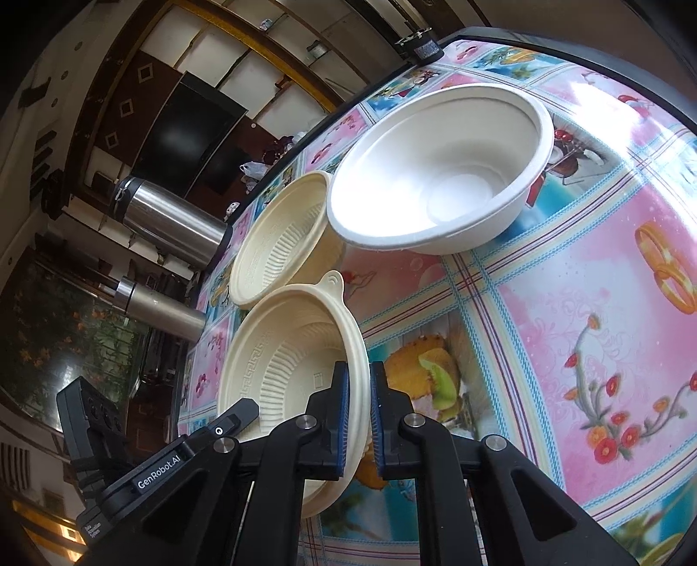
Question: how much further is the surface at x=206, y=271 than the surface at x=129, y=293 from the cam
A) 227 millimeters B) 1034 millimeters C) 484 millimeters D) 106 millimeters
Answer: A

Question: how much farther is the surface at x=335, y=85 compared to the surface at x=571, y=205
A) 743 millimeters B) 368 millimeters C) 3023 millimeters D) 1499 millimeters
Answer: D

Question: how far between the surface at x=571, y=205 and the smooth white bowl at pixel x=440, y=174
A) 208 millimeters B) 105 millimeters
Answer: B

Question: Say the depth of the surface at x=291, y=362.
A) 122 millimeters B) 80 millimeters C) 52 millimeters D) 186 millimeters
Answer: D

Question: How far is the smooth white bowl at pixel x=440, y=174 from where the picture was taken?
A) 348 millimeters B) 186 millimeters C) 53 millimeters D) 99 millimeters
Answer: B

